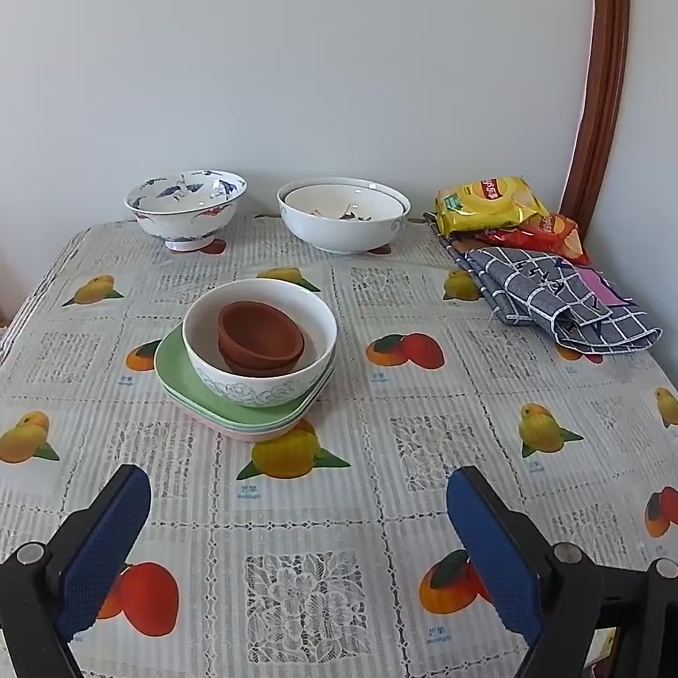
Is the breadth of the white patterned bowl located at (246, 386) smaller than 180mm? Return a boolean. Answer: true
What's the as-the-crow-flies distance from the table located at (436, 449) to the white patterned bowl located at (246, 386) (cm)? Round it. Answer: 17cm
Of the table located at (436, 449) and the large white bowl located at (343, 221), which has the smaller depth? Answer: the table
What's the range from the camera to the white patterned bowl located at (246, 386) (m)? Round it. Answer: 0.28m
